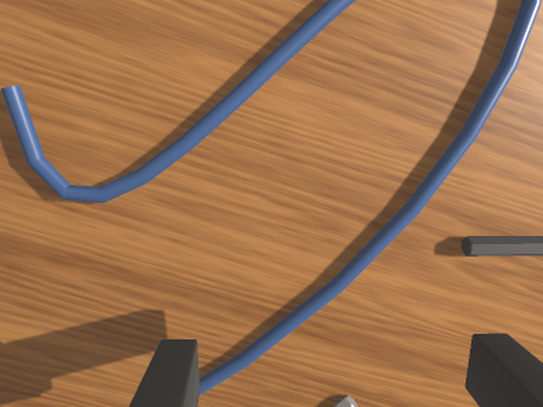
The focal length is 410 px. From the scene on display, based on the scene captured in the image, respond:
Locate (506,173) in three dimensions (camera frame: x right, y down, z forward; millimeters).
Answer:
(92, -12, 165)

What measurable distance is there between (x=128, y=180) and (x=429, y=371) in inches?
5.89

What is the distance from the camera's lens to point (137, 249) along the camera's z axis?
16.1 centimetres

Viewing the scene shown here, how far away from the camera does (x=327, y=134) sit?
15.6 centimetres

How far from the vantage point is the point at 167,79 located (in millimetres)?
148

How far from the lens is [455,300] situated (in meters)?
0.17

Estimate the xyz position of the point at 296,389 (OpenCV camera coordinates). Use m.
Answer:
(0.011, 0.081, 0.180)

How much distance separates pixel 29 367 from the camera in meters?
0.17

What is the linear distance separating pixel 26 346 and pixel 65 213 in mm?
60

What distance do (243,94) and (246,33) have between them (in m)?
0.02

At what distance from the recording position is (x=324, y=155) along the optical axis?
0.16 metres

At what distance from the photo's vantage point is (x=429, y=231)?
0.550ft

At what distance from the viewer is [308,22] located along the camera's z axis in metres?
0.14

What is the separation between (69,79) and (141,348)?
0.356ft

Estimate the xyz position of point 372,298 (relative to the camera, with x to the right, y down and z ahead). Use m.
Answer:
(0.042, 0.039, 0.173)

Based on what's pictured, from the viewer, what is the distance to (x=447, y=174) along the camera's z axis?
0.16 m
